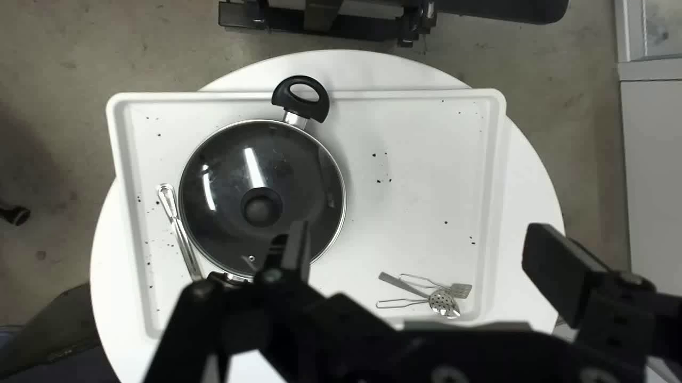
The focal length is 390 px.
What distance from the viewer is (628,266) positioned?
5.159 feet

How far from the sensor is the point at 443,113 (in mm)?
676

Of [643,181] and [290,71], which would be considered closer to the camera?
[290,71]

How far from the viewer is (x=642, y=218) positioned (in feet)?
4.681

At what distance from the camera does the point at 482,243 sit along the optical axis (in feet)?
2.392

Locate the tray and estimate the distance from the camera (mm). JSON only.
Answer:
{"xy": [415, 133], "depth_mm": 683}

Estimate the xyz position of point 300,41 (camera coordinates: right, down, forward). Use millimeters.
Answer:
(-147, -530, 1366)

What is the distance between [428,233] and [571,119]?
1.016 metres

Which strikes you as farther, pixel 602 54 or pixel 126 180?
pixel 602 54

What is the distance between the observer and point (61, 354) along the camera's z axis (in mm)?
902

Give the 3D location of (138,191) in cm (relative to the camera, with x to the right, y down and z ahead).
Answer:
(-37.0, -0.3, 70.9)

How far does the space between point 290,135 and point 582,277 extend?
0.506 metres

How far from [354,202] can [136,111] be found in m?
0.411

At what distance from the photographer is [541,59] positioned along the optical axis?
135.9cm

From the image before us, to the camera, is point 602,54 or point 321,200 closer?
point 321,200

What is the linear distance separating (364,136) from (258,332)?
0.585 m

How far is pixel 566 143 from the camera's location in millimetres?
1435

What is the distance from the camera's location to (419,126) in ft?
2.230
